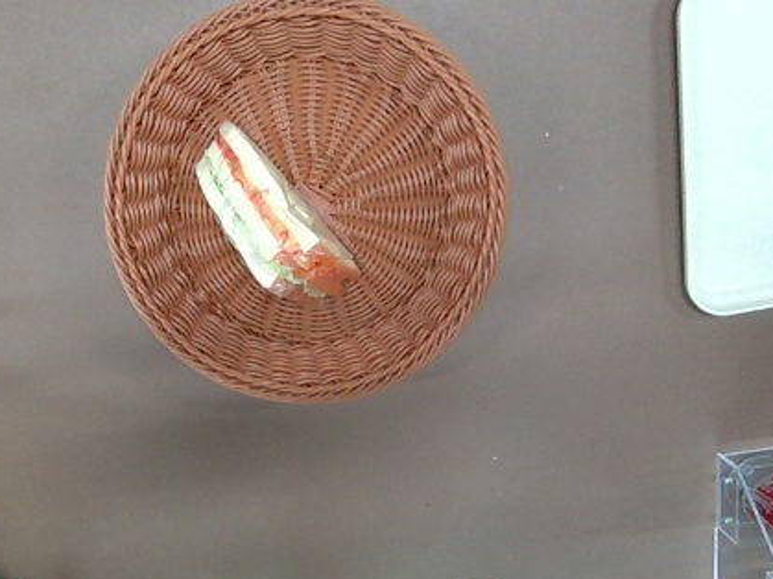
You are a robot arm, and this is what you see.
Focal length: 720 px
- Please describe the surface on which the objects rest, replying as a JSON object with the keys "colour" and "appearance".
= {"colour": "greyish brown", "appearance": "plain and flat"}
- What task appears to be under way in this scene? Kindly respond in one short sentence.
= A food item appears to be being placed into or picked up from a basket.
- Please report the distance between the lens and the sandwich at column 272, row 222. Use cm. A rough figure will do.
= 47
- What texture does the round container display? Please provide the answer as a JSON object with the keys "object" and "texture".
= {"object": "round basket", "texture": "woven, with strands radiating from the centre and a braided rim"}
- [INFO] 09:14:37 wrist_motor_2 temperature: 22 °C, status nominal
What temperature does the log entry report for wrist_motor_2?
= 22 °C
